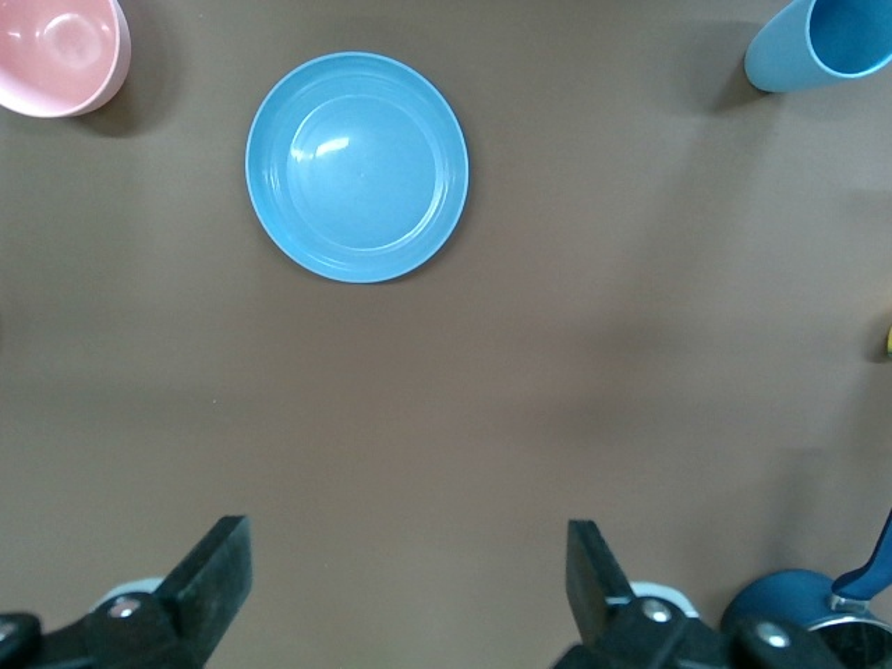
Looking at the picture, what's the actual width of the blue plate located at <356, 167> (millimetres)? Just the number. 201
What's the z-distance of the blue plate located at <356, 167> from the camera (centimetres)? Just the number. 50
